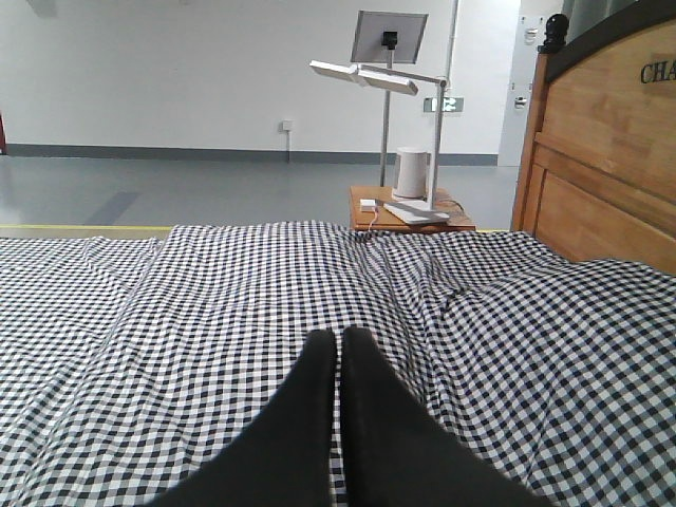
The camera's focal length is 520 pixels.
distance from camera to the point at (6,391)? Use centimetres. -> 84.7 cm
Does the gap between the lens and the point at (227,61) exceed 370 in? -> nope
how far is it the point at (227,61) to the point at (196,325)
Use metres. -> 3.821 m
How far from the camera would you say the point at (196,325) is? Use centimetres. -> 92.4 cm
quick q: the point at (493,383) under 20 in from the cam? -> nope
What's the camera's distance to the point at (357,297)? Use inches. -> 39.7 in
